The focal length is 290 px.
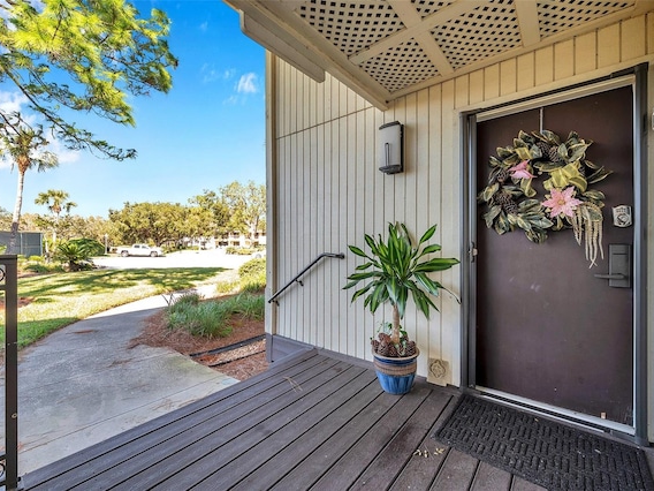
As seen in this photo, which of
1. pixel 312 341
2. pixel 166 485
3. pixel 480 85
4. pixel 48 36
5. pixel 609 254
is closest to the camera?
pixel 166 485

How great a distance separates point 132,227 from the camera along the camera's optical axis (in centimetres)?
1964

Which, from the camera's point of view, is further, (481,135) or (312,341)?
(312,341)

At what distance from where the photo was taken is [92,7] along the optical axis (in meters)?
5.20

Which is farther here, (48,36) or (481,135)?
(48,36)

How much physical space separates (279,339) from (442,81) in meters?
3.09

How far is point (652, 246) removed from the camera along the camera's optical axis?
1494 mm

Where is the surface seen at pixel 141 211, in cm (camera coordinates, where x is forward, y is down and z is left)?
(1953, -229, 1252)

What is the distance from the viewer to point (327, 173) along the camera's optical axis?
2.99 meters

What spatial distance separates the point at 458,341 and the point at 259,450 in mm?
1533

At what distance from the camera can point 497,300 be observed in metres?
2.05

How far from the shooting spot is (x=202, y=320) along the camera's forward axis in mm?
5183

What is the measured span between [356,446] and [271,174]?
9.59ft

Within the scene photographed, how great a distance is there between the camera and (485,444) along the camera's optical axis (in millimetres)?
1579

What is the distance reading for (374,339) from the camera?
243 cm

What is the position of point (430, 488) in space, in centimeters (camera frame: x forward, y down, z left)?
(131, 112, -48)

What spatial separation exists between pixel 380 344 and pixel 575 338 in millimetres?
1249

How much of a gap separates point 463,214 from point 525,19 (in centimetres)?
115

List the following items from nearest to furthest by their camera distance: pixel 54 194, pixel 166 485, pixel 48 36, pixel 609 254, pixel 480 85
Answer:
pixel 166 485 < pixel 609 254 < pixel 480 85 < pixel 48 36 < pixel 54 194

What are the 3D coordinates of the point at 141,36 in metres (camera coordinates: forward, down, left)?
(6.13, -4.43, 3.93)

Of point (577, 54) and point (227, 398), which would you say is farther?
point (227, 398)

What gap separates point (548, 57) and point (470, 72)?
0.46 meters

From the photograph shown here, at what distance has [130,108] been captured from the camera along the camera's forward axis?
21.5ft
